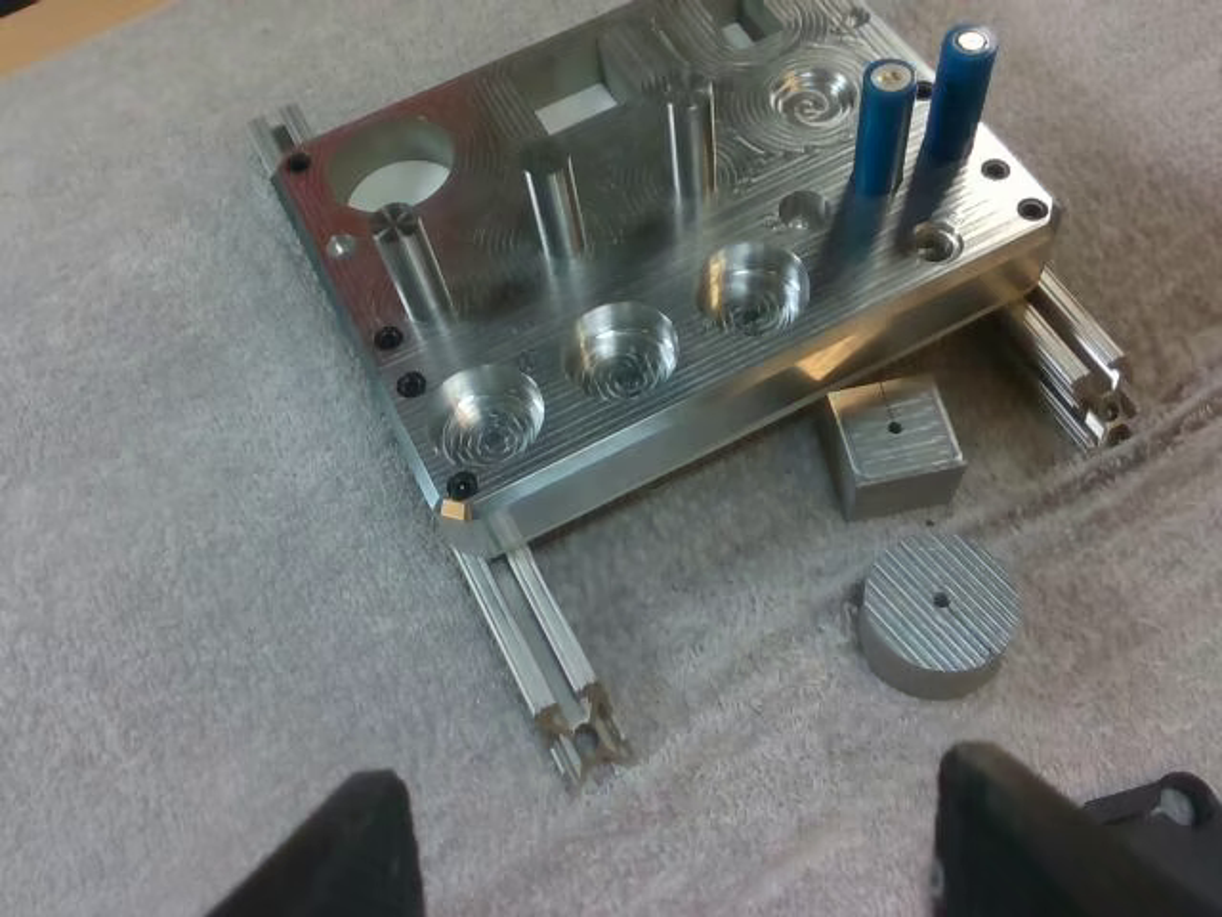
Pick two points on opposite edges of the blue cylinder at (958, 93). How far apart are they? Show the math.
Actual size ≈ 1.7 cm
Opposite edges: (934, 88), (983, 99)
Size in the image = √((983 - 934)² + (99 - 88)²) = 50 px
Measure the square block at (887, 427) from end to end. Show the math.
Actual size ≈ 4.8 cm
Opposite edges: (876, 382), (908, 510)
Size in the image = √((908 - 876)² + (510 - 382)²) = 132 px
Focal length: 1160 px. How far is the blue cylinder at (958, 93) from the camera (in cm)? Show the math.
Depth = focal length · actual size / size in the image = 1160 · 1.7 / 50 = 39.4 cm
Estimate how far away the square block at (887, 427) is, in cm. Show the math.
Depth = focal length · actual size / size in the image = 1160 · 4.8 / 132 = 42.2 cm
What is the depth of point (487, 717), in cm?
40.4
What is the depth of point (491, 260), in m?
0.425
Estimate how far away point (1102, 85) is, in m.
0.515
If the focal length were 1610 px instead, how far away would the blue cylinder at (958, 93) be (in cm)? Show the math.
Depth = focal length · actual size / size in the image = 1610 · 1.7 / 50 = 54.7 cm
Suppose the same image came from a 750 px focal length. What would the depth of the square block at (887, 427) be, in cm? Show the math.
Depth = focal length · actual size / size in the image = 750 · 4.8 / 132 = 27.3 cm
